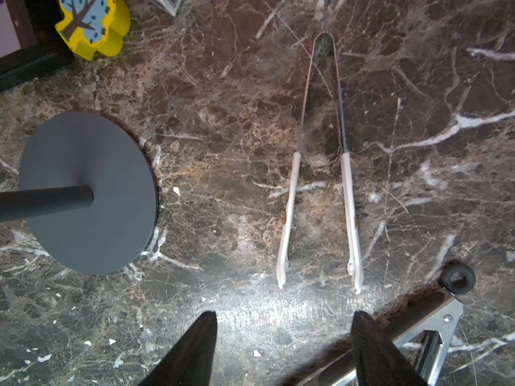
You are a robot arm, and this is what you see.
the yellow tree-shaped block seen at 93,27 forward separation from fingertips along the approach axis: 14.5 centimeters
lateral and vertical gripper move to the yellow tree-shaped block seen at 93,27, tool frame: left by 15.1 centimeters and up by 12.5 centimeters
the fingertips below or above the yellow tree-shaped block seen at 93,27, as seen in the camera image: below
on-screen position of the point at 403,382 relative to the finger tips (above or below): below
